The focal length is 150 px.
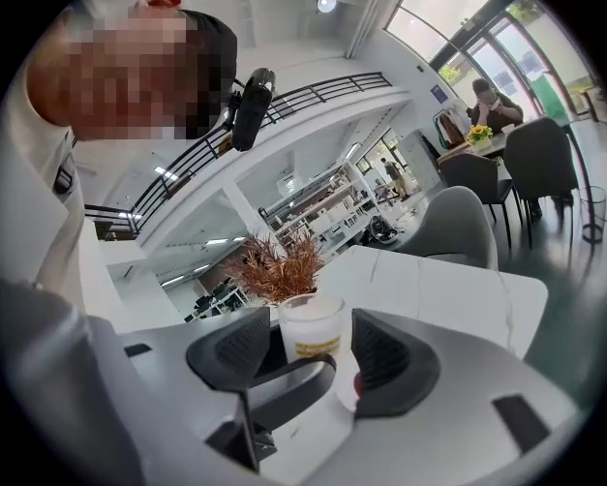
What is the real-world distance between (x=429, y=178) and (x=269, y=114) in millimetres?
4839

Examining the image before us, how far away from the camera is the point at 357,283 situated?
39.2cm

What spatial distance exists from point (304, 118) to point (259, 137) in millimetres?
933

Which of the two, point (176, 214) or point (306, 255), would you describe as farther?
point (176, 214)

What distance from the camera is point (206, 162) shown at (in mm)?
2459

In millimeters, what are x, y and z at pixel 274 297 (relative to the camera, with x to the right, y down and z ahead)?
(-55, 103, 264)

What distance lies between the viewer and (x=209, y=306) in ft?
18.077

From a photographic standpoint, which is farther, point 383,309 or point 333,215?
point 333,215

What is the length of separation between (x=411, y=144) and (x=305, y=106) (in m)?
3.360

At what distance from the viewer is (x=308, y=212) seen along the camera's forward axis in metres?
2.604

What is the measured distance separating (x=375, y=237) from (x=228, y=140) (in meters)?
3.465

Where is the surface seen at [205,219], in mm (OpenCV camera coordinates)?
(-2578, -612, 3408)

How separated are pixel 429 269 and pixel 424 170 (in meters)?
5.308

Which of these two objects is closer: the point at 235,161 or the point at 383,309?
the point at 383,309

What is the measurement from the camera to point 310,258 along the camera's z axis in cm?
26.7

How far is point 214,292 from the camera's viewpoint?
5663 millimetres

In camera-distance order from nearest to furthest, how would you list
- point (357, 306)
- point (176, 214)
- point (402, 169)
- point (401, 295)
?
point (401, 295), point (357, 306), point (176, 214), point (402, 169)

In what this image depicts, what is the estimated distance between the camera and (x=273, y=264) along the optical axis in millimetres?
265

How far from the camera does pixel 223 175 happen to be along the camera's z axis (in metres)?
2.285

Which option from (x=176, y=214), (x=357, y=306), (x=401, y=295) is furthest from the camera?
(x=176, y=214)

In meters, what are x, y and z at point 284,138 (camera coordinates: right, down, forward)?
(-0.359, -1.904, 2.314)

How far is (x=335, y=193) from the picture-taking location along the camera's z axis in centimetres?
254.4

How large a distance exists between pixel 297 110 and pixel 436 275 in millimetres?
3743
